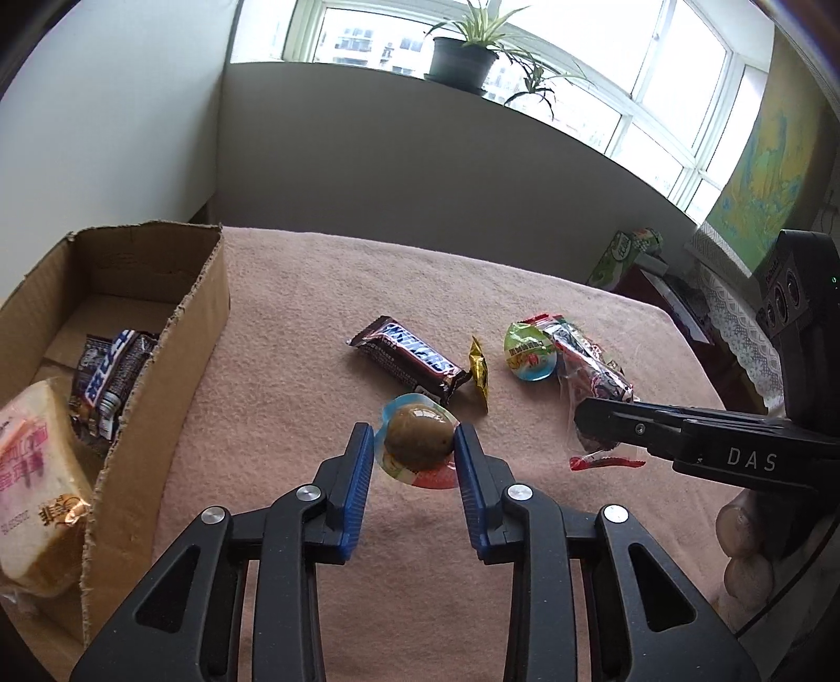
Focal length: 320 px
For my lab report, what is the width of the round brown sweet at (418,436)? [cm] About 2.5 centimetres.
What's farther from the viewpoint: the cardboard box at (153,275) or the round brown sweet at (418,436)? The cardboard box.
